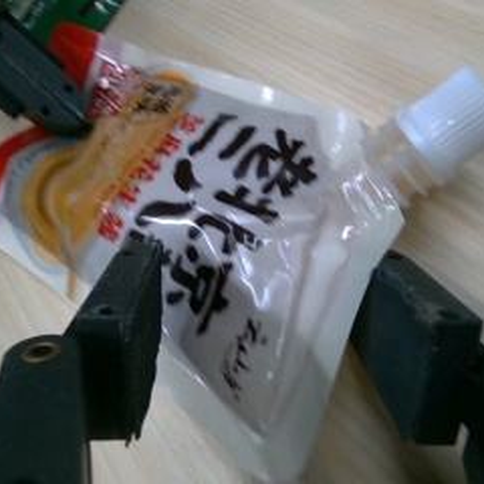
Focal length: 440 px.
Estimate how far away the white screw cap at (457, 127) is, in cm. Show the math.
Real span ≈ 1.6 cm
Edge pixels: (434, 92), (475, 154)
Span in pixels = √((475 - 434)² + (154 - 92)²) = 74 px
Depth = focal length × real span / span in pixels = 440 × 1.6 / 74 = 9.5 cm
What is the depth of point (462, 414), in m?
0.068
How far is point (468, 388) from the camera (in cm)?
6.7
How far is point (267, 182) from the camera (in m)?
0.113
